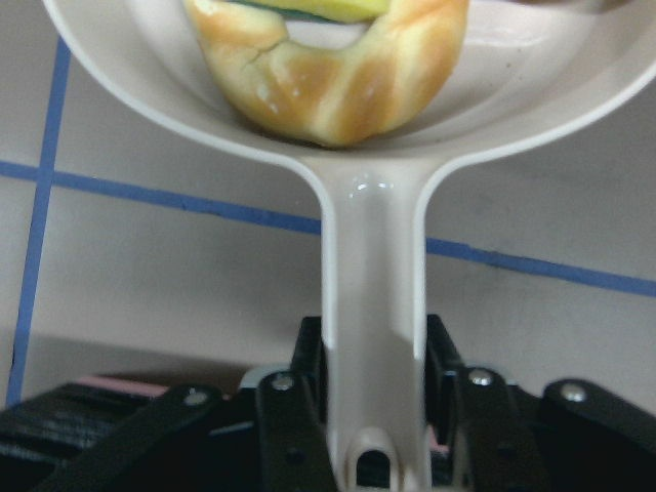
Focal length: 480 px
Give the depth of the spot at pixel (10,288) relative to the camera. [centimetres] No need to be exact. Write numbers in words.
twenty-eight centimetres
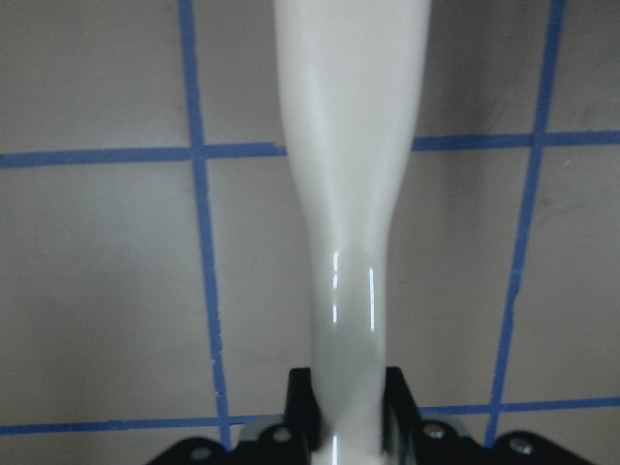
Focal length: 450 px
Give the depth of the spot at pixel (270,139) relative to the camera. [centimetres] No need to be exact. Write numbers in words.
thirty-two centimetres
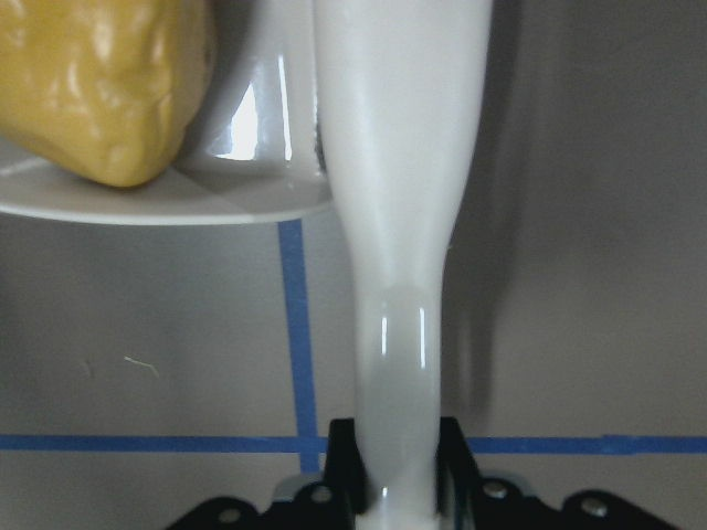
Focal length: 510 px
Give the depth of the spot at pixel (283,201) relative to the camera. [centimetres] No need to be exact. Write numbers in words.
seventeen centimetres
